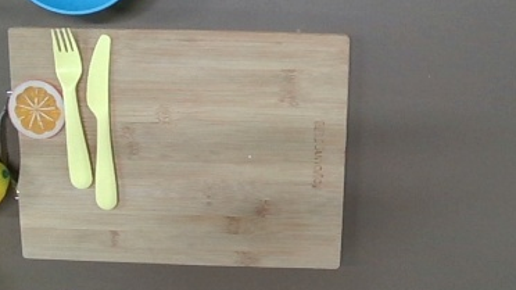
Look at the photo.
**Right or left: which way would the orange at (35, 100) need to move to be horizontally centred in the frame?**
right

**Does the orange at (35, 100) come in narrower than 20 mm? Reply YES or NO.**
NO.

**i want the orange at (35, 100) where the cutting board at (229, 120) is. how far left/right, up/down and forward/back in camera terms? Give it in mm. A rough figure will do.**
right by 190, down by 19 and forward by 2

